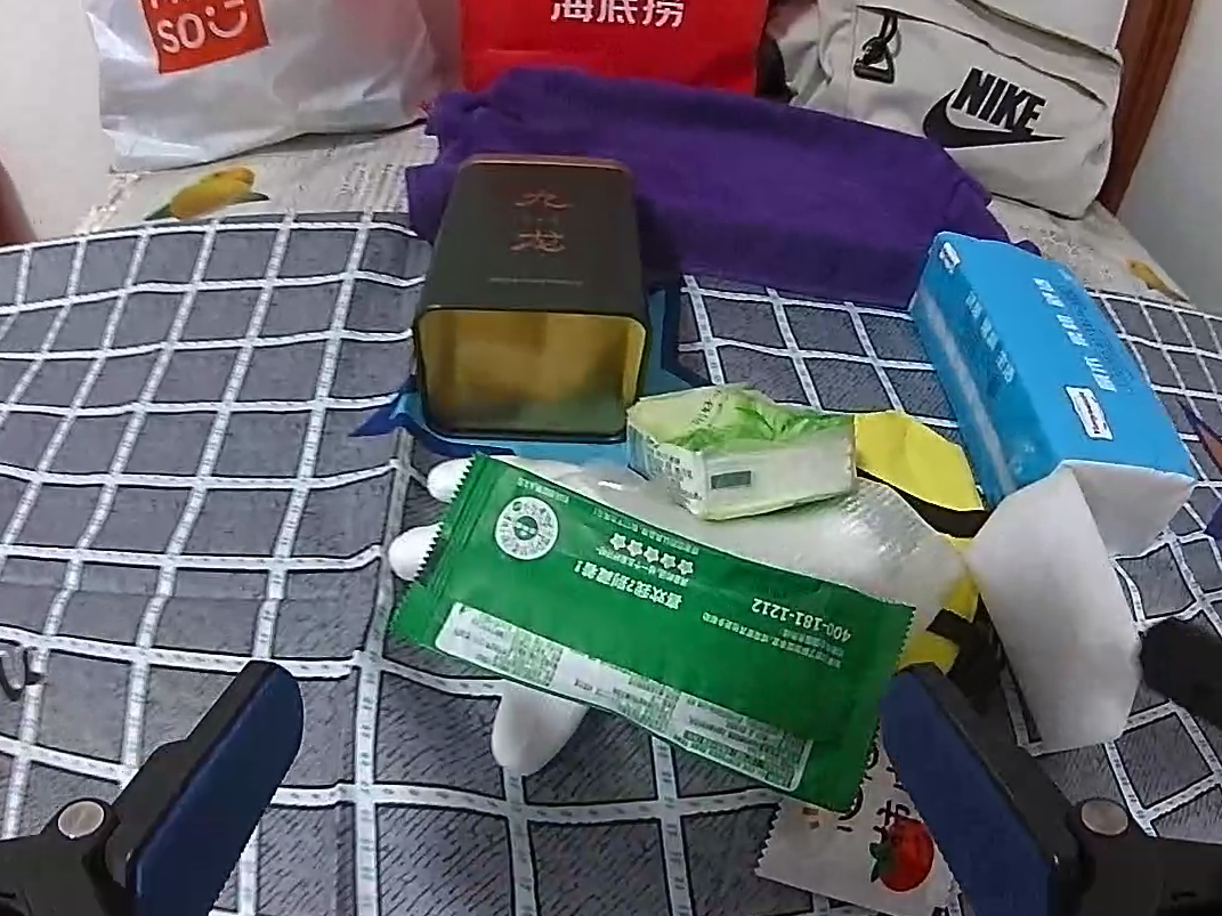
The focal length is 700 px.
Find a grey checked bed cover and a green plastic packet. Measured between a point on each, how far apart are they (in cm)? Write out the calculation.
Grey checked bed cover: at (134, 486), depth ≈ 23.2 cm
Green plastic packet: at (754, 666), depth ≈ 16.4 cm
Gap across the image ≈ 22.3 cm
Depth gap = 23.2 − 16.4 = 6.8 cm
Distance = √(gap across the image² + depth gap²) = √(22.3² + 6.8²) = 23.3 cm
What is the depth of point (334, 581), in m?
0.21
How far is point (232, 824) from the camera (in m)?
0.08
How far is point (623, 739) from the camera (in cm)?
19.0
